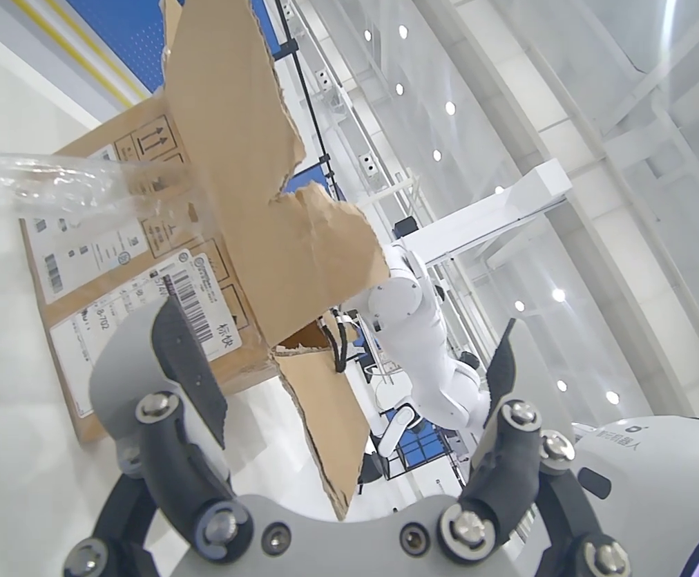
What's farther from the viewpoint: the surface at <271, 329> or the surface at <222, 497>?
The more distant is the surface at <271, 329>.
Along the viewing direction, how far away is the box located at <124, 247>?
Roughly 24.7 cm.
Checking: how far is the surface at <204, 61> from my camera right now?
Maybe 21.7 cm.
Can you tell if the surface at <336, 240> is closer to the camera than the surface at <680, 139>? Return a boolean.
True
